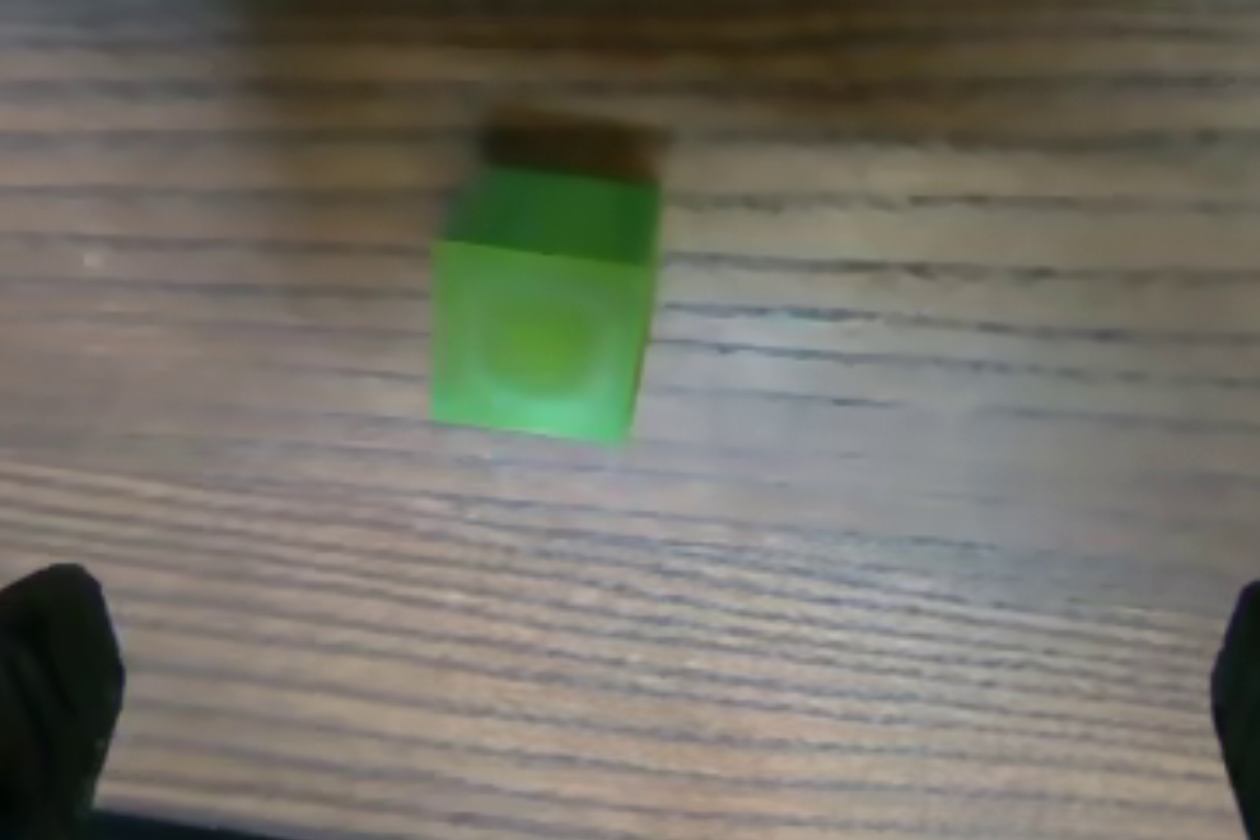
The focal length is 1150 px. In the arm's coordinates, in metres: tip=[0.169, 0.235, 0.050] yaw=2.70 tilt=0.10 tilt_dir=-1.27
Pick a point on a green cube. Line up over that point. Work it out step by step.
Green cube: pixel (544, 253)
Spot straight below the gripper: (704, 299)
Offset right in the picture ≈ -0.018 m
Offset up in the picture ≈ 0.017 m
Picture right, in the arm's axes = (cos(yaw), sin(yaw)) = (cos(2.70), sin(2.70)) = (-0.904, 0.427)
Picture up, in the arm's axes = (-sin(yaw), cos(yaw)) = (-0.427, -0.904)
Move = offset right × picture right + offset up × picture up = -0.018 × (-0.904, 0.427) + 0.017 × (-0.427, -0.904) = (0.009, -0.023) m
Goal = tip + move = (0.169, 0.235) + (0.009, -0.023) = (0.178, 0.212) m
Length of the move = √(0.009² + (-0.023)²) = 0.025 m
Lined up to begin with (within 0.02 m)? 0.025 ≥ 0.02, so no
